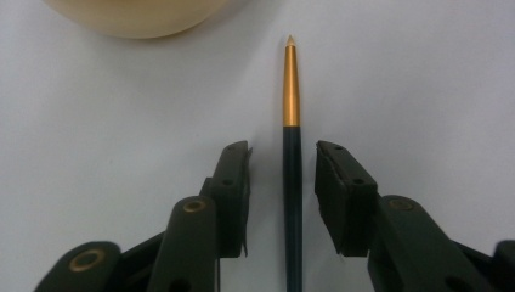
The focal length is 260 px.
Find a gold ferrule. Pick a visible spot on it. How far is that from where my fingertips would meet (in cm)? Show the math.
Where the fingertips would meet: pixel (280, 163), depth ≈ 11.4 cm
Gold ferrule: pixel (292, 110), depth ≈ 11.4 cm
Forward = object depth - fingertip depth = 11.4 - 11.4 = 0.0 cm
Right of the fingertips ≈ 0.5 cm
Down from the fingertips ≈ -2.3 cm
Straight-line distance = √(forward² + right² + down²) = √(0.0² + 0.5² + (-2.3)²) = 2.4 cm
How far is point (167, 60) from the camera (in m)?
0.118
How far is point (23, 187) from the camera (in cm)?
11.5
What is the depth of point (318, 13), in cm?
11.9
